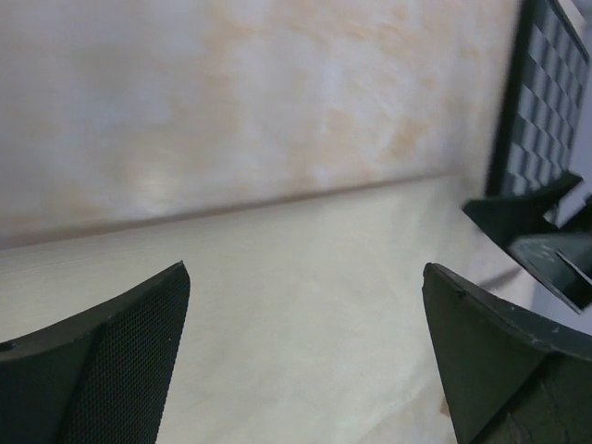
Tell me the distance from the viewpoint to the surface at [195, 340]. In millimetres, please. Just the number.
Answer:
237
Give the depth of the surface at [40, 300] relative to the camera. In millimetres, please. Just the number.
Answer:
177
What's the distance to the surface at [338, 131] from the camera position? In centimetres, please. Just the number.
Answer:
29.2
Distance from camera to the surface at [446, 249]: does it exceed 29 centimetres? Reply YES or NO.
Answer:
YES.
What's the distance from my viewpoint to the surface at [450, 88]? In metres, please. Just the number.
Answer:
0.394
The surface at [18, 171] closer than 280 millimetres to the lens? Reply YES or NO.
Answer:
YES.
